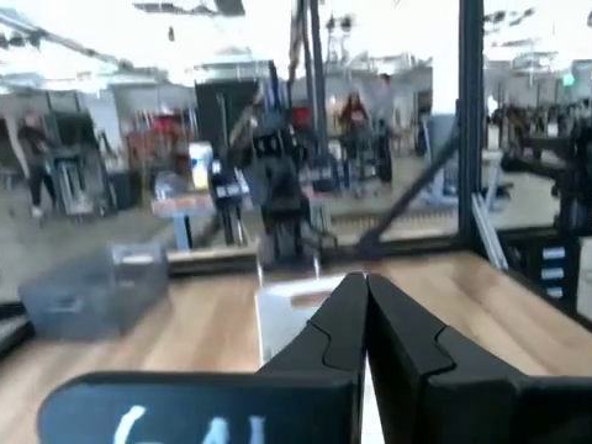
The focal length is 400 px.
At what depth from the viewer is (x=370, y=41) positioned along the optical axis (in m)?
3.985

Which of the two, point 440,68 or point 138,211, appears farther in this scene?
point 138,211

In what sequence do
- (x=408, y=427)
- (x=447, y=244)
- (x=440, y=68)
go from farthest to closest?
(x=440, y=68) → (x=447, y=244) → (x=408, y=427)

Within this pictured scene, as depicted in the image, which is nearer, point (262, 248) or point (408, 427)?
point (408, 427)

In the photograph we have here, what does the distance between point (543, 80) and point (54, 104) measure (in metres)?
4.888

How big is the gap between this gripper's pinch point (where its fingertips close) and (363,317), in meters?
0.032

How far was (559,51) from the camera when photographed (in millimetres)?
3488

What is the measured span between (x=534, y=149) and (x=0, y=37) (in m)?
4.961

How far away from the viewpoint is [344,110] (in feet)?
13.625

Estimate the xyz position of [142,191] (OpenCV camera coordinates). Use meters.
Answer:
(-1.662, -0.329, 4.546)

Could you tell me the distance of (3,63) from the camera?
13.767ft

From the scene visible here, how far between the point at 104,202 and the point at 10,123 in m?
1.202

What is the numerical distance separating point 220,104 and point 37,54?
91.37 inches

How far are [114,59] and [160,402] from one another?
4.746 m

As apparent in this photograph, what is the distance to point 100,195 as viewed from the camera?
4.594 meters

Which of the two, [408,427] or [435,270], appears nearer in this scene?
[408,427]

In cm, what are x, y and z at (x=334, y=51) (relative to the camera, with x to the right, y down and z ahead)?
(40.2, -173.1, 404.1)

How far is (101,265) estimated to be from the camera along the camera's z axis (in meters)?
0.736

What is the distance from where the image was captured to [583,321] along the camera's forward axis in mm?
466

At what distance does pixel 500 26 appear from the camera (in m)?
3.504

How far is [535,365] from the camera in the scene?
0.397 meters

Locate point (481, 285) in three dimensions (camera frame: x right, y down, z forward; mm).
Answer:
(293, 100, 603)

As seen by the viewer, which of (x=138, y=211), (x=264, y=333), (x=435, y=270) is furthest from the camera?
(x=138, y=211)

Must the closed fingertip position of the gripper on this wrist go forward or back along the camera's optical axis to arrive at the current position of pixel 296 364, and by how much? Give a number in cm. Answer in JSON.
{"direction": "back", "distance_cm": 4.8}

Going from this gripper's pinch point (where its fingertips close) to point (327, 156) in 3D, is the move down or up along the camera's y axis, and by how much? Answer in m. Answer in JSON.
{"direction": "up", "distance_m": 0.120}

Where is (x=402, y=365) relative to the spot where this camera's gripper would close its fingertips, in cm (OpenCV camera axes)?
(-0.2, 0.5, -3.9)

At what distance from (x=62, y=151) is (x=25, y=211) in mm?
814
